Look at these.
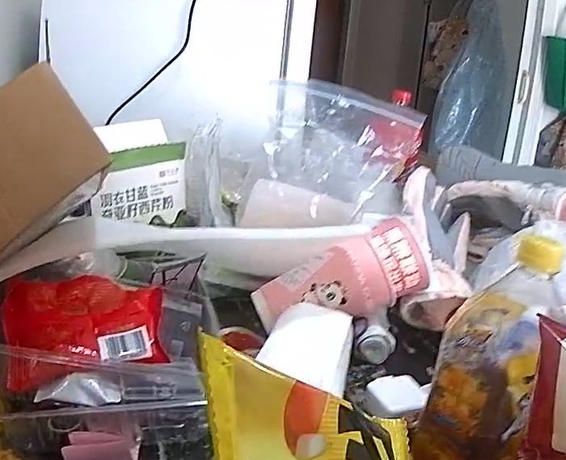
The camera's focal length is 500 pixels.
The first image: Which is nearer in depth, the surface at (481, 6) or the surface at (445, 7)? the surface at (481, 6)
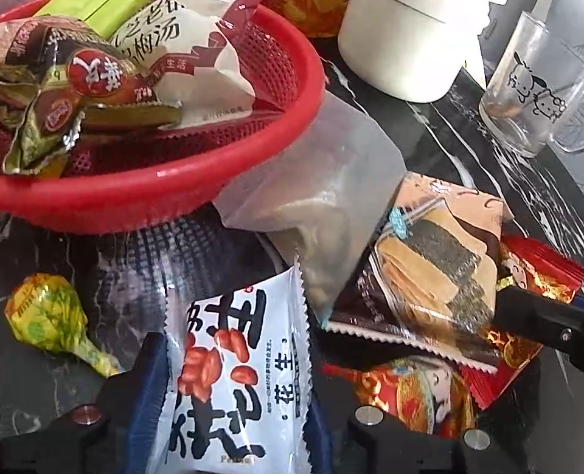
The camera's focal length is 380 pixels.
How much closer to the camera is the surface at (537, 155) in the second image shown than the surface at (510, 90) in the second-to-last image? 1.512 metres
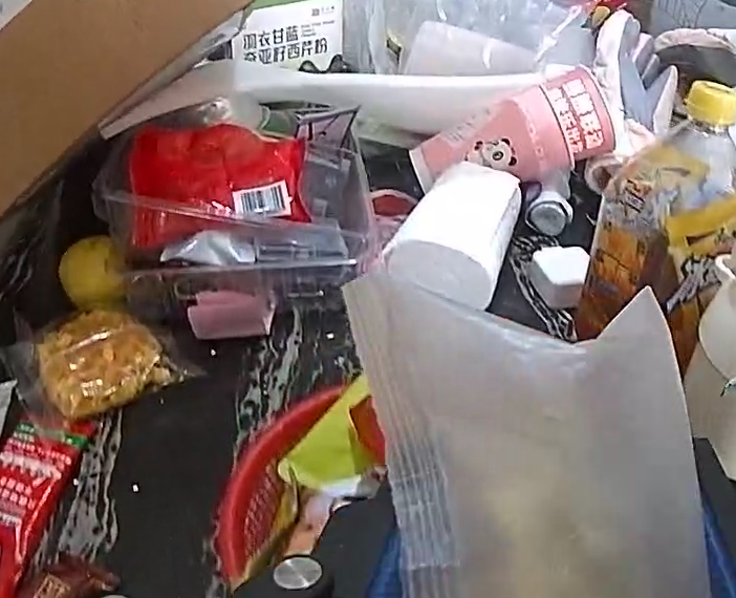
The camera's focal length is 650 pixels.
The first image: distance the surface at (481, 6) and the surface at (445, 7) 0.822 metres
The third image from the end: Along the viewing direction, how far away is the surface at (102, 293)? 0.398 metres
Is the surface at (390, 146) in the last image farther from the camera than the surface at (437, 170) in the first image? no
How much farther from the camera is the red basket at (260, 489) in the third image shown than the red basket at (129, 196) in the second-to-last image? 0.200 metres
